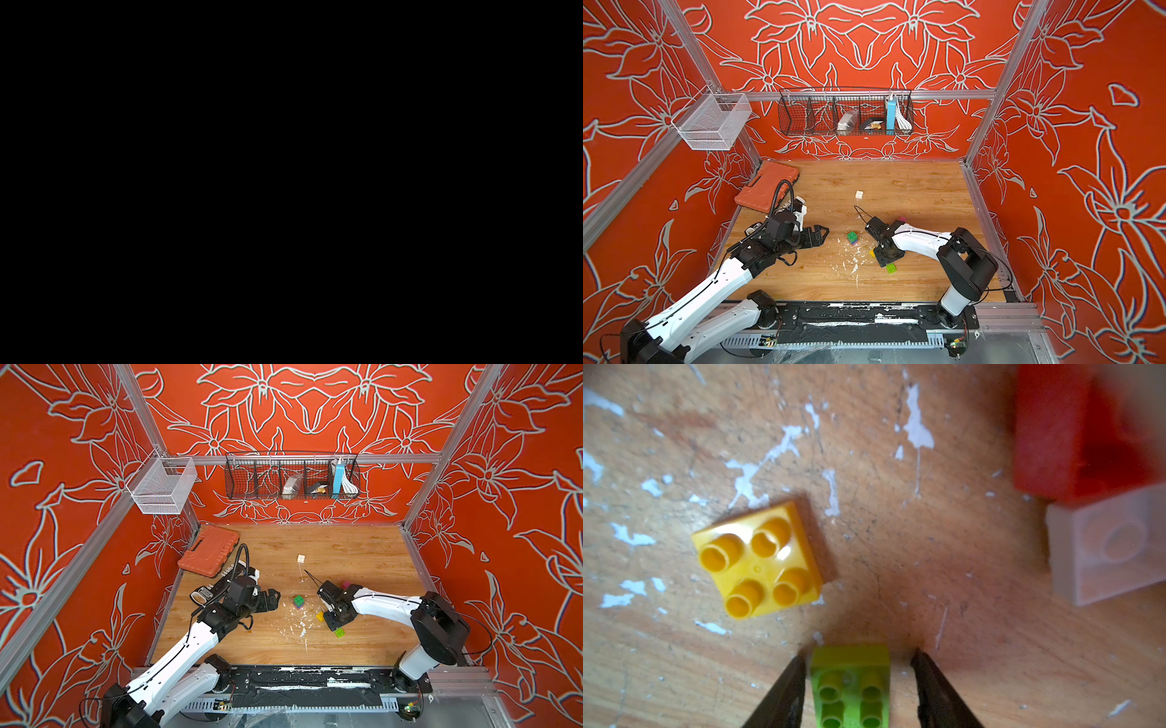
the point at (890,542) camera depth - 7.9 cm.
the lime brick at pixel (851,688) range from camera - 8.9 cm.
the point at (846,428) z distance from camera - 6.5 cm.
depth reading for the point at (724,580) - 6.9 cm.
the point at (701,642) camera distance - 8.8 cm.
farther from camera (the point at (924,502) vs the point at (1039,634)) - The point at (1039,634).
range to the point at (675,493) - 6.7 cm.
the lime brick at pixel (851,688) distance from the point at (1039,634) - 8.2 cm.
